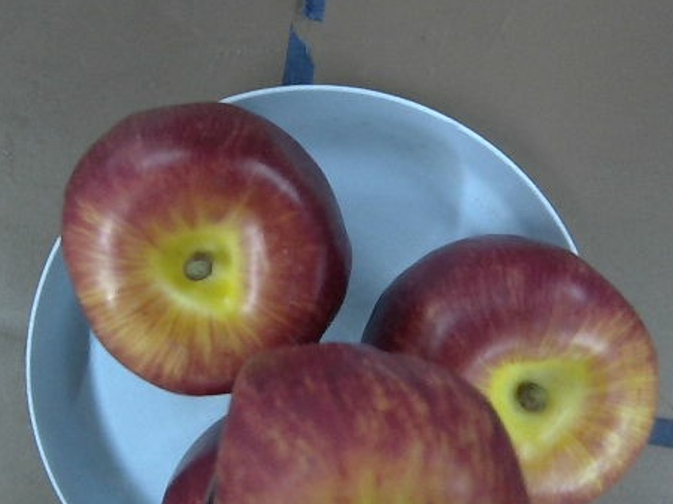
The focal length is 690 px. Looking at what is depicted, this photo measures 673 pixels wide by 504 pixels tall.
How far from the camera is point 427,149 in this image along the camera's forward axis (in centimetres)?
21.8

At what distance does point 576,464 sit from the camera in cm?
17.2

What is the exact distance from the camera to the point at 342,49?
0.226m

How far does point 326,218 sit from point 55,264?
0.096 m

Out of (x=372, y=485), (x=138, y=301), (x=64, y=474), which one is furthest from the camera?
(x=64, y=474)

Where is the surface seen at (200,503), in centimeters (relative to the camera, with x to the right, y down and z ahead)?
(-3.6, 6.7, 18.3)

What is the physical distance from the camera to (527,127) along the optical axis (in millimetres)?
230

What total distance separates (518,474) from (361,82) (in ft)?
0.473

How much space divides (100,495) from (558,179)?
18.6 cm

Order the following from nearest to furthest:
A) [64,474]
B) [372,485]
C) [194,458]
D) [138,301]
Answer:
[372,485] → [138,301] → [194,458] → [64,474]

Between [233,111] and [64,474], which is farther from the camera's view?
[64,474]

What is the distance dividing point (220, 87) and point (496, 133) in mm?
92

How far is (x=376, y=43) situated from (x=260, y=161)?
83mm

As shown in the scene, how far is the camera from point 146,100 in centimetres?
22.6

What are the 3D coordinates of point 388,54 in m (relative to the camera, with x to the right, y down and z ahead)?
(0.017, -0.065, 0.226)

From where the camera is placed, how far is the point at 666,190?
234 mm

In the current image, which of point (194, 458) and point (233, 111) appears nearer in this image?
point (233, 111)

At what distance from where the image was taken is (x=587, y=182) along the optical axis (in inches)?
9.16

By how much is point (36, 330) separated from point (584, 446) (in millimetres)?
163

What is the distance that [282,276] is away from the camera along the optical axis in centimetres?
16.6

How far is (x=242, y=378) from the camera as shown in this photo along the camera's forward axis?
12.7 cm

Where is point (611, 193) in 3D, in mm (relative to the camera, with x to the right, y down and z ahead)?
(91, -20, 233)

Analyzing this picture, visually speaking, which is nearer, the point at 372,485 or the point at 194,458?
the point at 372,485
